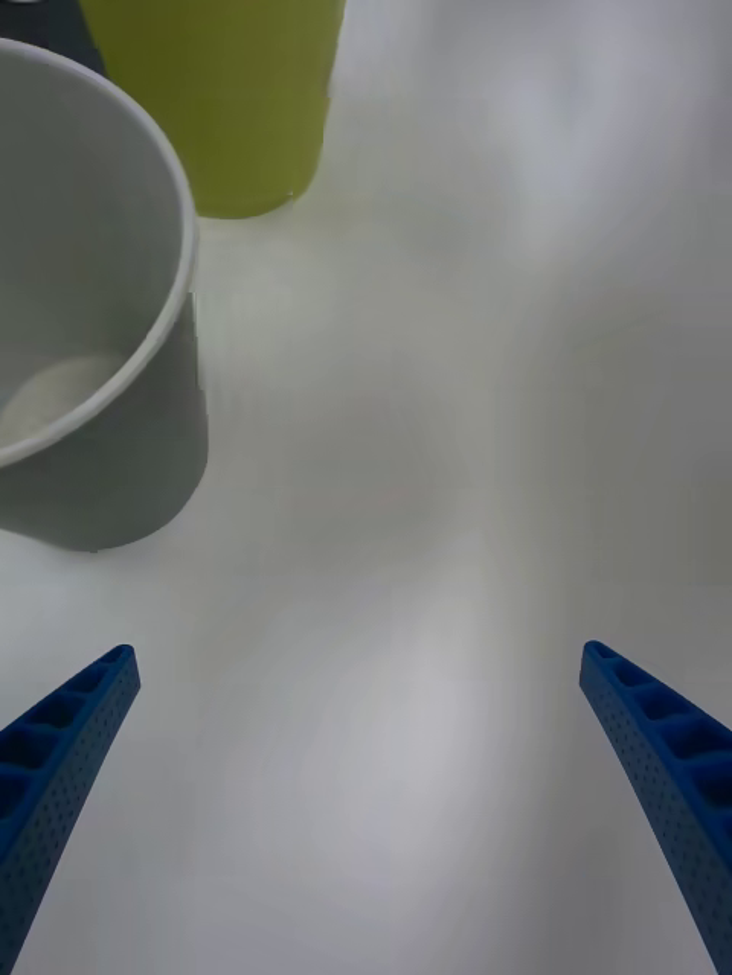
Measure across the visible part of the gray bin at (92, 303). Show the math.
Real size ≈ 27.1 cm
Edge pixels: (104, 79), (104, 549)
Apparent size = 549 - 79 = 470 px
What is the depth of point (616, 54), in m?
0.65
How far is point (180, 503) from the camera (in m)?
0.43
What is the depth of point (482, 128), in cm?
59.3
